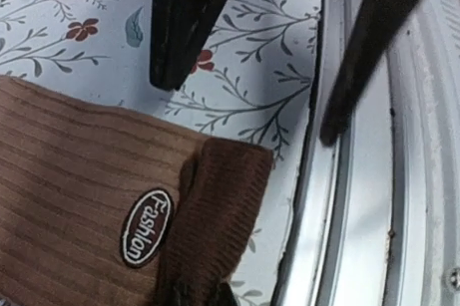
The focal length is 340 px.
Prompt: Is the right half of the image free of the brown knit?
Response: yes

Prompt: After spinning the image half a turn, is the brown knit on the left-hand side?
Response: no

